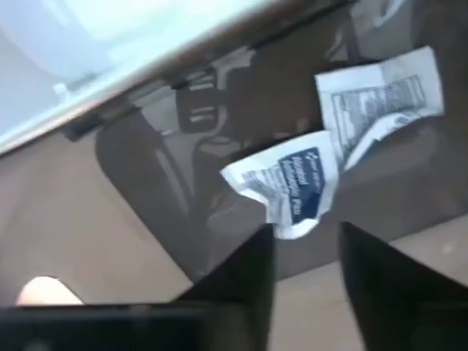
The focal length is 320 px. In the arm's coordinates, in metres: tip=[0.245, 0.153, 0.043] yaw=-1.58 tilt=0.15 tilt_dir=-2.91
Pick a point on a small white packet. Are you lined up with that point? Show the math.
Small white packet: pixel (286, 176)
Going straight down, the gripper lands at: (294, 181)
Error right in the picture: about -0.003 m
Error up in the picture: about 0.002 m
Picture right, in the arm's axes = (cos(yaw), sin(yaw)) = (cos(-1.58), sin(-1.58)) = (-0.009, -1.000)
Picture up, in the arm's axes = (-sin(yaw), cos(yaw)) = (1.000, -0.009)
Move = error right * picture right + error up * picture up = -0.003 * (-0.009, -1.000) + 0.002 * (1.000, -0.009) = (0.002, 0.003) m
New position = tip + move = (0.245, 0.153) + (0.002, 0.003) = (0.247, 0.156) m
Length of the move = sqrt(0.002^2 + 0.003^2) = 0.004 m
Lined up (within 0.02 m)? 0.004 < 0.02, so yes
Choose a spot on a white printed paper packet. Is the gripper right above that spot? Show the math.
White printed paper packet: pixel (371, 91)
Going straight down, the gripper lands at: (294, 181)
Error right in the picture: about 0.033 m
Error up in the picture: about 0.037 m
Picture right, in the arm's axes = (cos(yaw), sin(yaw)) = (cos(-1.58), sin(-1.58)) = (-0.009, -1.000)
Picture up, in the arm's axes = (-sin(yaw), cos(yaw)) = (1.000, -0.009)
Move = error right * picture right + error up * picture up = 0.033 * (-0.009, -1.000) + 0.037 * (1.000, -0.009) = (0.037, -0.033) m
New position = tip + move = (0.245, 0.153) + (0.037, -0.033) = (0.282, 0.120) m
Length of the move = sqrt(0.037^2 + (-0.033)^2) = 0.050 m
Lined up (within 0.02 m)? 0.050 >= 0.02, so no
